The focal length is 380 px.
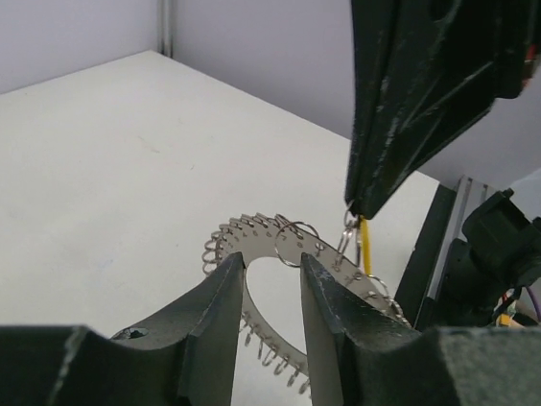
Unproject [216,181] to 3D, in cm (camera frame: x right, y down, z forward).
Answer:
(-8.2, -3.1, 57.2)

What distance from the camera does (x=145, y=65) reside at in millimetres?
819

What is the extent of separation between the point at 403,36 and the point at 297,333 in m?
0.336

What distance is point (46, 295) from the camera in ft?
1.253

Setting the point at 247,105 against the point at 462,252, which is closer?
the point at 462,252

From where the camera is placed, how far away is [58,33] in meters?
0.678

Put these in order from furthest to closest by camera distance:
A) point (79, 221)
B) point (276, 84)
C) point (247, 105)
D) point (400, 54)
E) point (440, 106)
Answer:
point (276, 84) → point (247, 105) → point (79, 221) → point (440, 106) → point (400, 54)

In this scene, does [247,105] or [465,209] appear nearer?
[465,209]

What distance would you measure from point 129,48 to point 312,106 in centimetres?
42.0

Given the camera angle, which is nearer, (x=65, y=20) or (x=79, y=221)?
(x=79, y=221)

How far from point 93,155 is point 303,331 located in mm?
396

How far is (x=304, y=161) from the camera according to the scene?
2.157ft

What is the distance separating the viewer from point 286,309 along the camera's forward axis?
425 mm

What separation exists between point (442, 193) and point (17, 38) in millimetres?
768

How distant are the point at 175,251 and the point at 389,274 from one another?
281 millimetres

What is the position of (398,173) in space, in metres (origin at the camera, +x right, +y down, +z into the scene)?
(0.054, -0.012, 0.157)

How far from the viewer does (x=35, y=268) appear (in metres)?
0.403

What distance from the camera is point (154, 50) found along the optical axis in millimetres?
901

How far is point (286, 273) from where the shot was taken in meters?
0.464

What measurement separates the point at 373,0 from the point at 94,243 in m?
0.409

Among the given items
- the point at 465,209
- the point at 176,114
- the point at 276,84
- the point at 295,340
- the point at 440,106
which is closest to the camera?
the point at 440,106

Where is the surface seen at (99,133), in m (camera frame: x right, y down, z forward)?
(-0.273, -0.110, 0.605)

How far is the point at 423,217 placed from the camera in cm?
60.6
